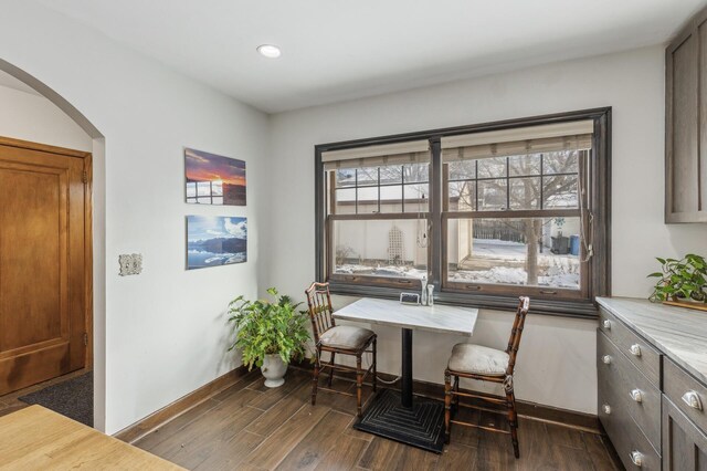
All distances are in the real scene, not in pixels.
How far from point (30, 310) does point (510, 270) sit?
13.9ft

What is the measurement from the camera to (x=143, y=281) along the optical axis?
2.39 metres

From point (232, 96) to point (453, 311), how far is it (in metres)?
2.72

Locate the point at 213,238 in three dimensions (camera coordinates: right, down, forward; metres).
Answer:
(-1.22, 0.02, 2.93)

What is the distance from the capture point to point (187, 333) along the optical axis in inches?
107

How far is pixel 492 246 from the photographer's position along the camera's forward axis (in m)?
2.79

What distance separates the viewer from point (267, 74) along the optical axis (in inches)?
105

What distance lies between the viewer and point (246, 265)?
11.0 feet

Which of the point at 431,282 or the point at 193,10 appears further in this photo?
the point at 431,282

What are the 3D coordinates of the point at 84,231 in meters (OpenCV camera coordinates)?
(-2.72, -0.04, 3.39)

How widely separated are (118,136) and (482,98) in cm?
267

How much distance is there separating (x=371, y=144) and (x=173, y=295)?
6.89ft

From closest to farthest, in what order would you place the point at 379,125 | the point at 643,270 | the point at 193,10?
the point at 193,10 < the point at 643,270 < the point at 379,125

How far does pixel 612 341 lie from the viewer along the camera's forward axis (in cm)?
206

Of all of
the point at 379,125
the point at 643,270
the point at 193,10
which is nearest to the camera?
the point at 193,10

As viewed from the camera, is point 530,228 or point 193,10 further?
point 530,228

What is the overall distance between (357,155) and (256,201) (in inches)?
45.0

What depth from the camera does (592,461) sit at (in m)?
2.05

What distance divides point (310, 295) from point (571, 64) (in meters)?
2.67

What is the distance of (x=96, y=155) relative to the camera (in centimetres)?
218

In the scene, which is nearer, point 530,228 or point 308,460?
point 308,460

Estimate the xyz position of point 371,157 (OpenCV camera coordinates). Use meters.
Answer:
(0.17, -0.72, 3.09)

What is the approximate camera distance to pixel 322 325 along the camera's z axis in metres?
3.06
